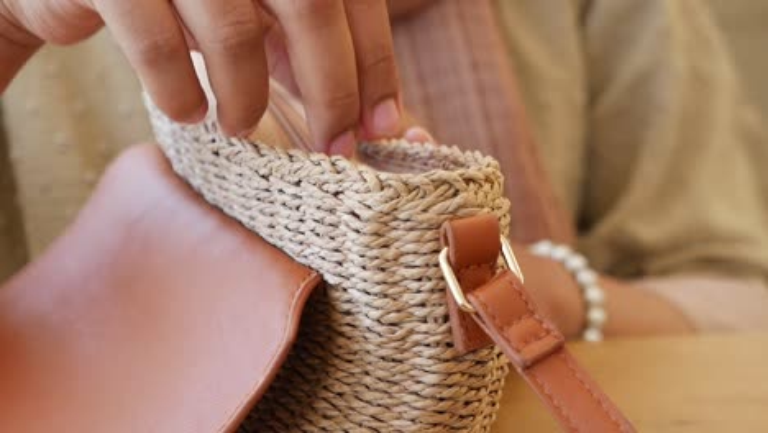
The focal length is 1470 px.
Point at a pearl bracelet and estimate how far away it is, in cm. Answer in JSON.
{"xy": [581, 281], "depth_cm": 71.0}
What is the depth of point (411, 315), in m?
0.449
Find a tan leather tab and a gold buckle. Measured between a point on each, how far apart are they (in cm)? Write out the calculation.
Tan leather tab: pixel (470, 271), depth ≈ 44.2 cm
Gold buckle: pixel (458, 286), depth ≈ 43.8 cm
Gap across the image ≈ 0.6 cm
Depth gap = 44.2 - 43.8 = 0.4 cm
Distance = √(gap across the image² + depth gap²) = √(0.6² + 0.4²) = 0.7 cm
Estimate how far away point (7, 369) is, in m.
0.514
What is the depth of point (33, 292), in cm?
54.9
